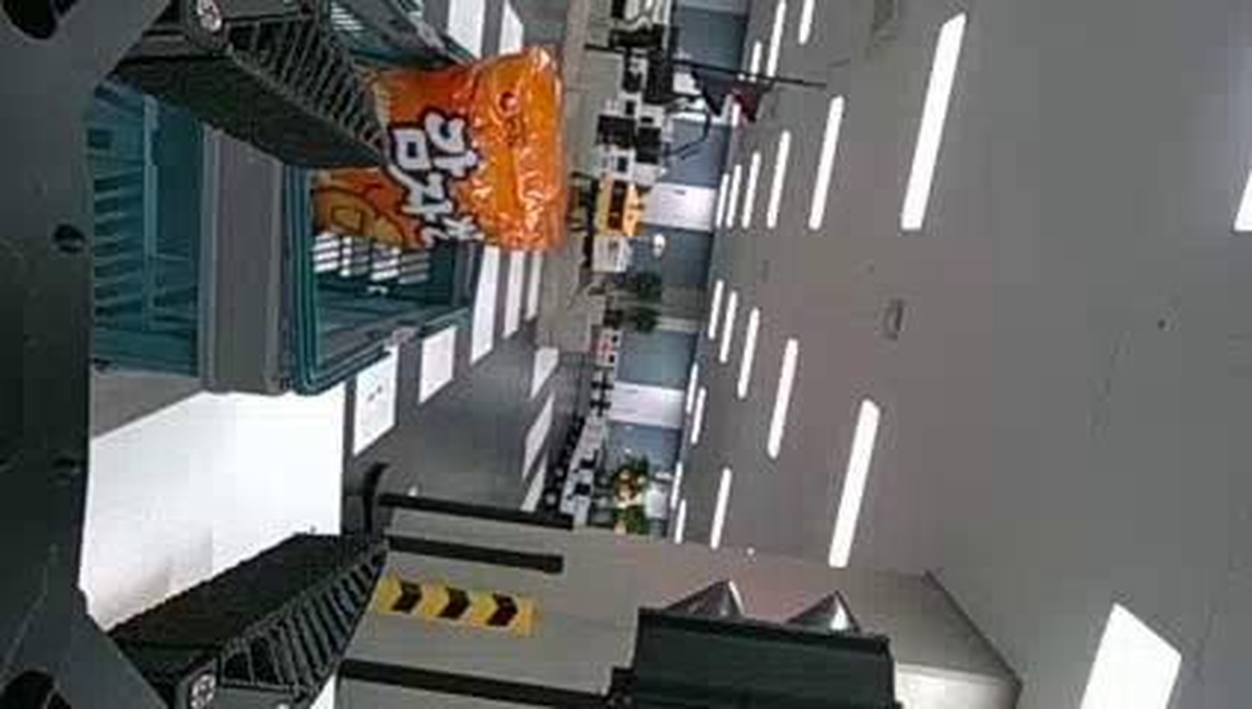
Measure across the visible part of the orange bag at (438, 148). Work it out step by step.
Actual span ≈ 12.3 cm
Endpoints: (438, 72), (438, 237)
Span in the image = 237 - 72 = 165 px
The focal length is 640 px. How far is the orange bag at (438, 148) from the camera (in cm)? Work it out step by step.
Depth = focal length * actual span / span in the image = 640 * 12.3 / 165 = 47.7 cm
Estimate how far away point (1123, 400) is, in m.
2.13
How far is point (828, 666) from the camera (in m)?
1.75
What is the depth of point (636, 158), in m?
9.25
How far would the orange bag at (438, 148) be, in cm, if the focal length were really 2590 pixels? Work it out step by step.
Depth = focal length * actual span / span in the image = 2590 * 12.3 / 165 = 193.1 cm
